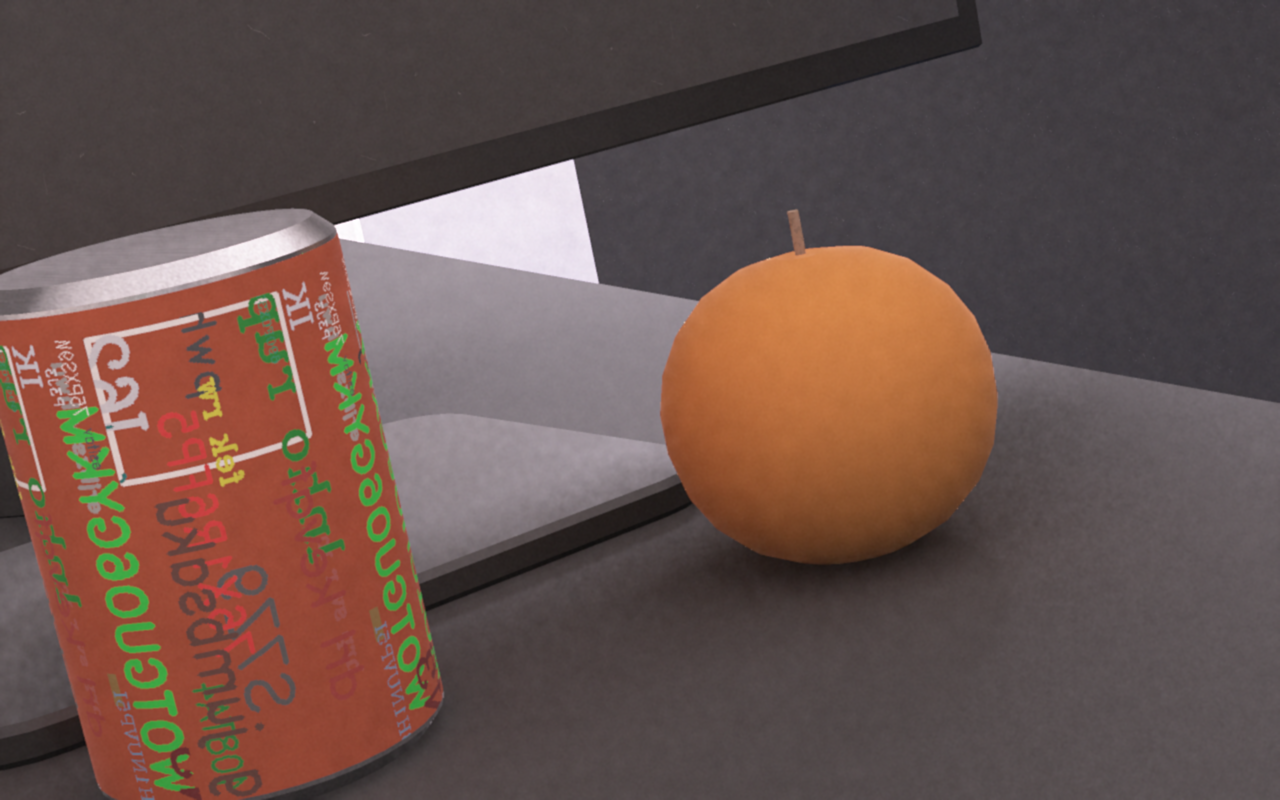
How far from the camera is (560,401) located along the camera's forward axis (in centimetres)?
75.1

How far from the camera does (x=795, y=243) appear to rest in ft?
1.675

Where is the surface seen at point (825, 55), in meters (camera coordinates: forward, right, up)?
(0.707, 0.059, 0.110)

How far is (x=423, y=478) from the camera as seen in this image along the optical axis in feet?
2.099

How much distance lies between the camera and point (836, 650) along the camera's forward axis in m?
0.463

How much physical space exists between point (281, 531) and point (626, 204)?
1.209 meters

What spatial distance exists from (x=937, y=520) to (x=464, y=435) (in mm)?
217

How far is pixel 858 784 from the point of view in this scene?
1.295 feet

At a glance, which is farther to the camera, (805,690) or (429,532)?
(429,532)

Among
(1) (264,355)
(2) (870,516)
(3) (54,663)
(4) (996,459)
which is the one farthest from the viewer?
(4) (996,459)

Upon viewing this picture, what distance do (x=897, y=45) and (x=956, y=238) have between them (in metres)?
0.515

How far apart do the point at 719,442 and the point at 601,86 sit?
198 millimetres

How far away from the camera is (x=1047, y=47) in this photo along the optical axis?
1106 millimetres

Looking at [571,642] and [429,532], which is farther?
[429,532]

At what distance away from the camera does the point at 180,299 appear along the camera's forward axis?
1.357ft

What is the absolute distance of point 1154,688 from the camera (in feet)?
1.346

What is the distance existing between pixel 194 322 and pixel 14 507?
0.353 m

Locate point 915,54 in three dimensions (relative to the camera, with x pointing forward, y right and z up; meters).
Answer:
(0.729, 0.090, 0.113)

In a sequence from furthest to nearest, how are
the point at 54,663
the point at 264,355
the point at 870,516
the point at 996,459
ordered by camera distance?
the point at 996,459
the point at 54,663
the point at 870,516
the point at 264,355

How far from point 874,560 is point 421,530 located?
13.1cm

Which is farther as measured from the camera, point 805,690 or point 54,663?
point 54,663

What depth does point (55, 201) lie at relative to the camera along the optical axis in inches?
22.33

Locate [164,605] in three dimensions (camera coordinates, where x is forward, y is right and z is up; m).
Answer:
(0.425, -0.091, -0.039)
